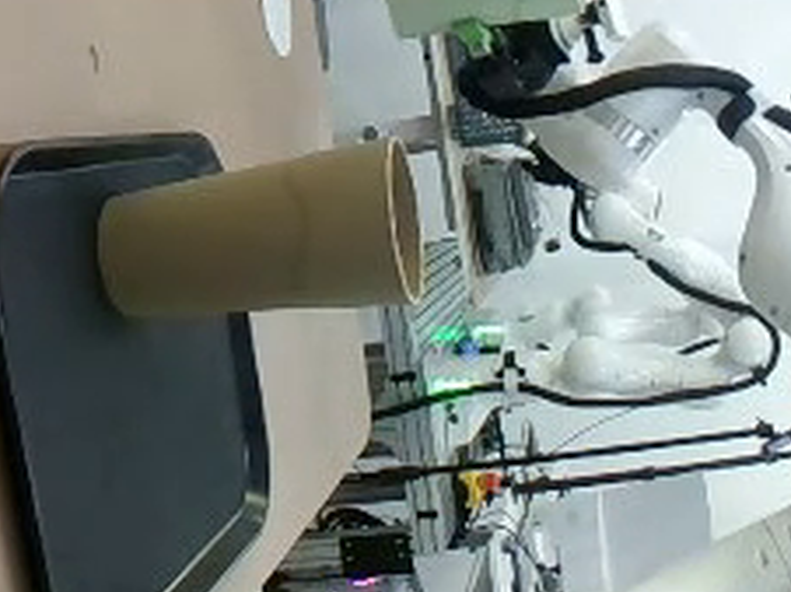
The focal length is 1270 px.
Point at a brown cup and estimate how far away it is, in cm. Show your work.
Location: (316, 229)
Opposite edges: (247, 170), (269, 305)
Size in pixels = sqrt((269 - 247)^2 + (305 - 170)^2) = 137 px
Actual size ≈ 6.7 cm
Depth = focal length * actual size / size in pixels = 1270 * 6.7 / 137 = 62.1 cm
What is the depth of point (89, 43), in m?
0.676
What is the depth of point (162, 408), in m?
0.708
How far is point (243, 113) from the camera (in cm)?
97.3
